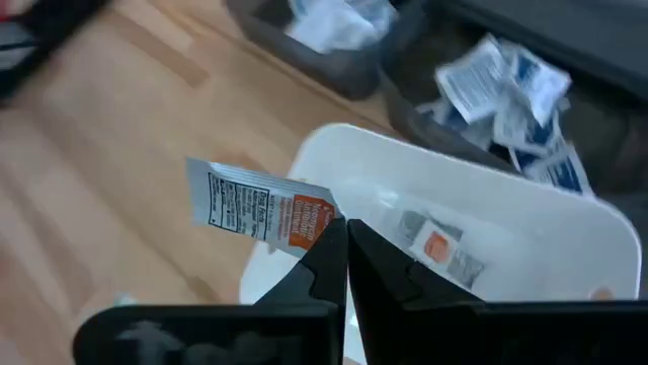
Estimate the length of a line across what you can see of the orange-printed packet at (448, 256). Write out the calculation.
Real span ~ 5.5 cm
Opposite edges: (417, 235), (477, 276)
Span in pixels = sqrt((477 - 417)**2 + (276 - 235)**2) = 73 px
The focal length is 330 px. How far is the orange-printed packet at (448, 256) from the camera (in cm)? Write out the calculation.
Distance = focal length * real span / span in pixels = 330 * 5.5 / 73 = 24.9 cm
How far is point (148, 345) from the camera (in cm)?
3.4
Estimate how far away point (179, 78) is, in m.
0.352
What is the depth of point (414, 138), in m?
0.294
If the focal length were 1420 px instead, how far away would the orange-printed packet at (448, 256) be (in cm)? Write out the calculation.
Distance = focal length * real span / span in pixels = 1420 * 5.5 / 73 = 107.0 cm
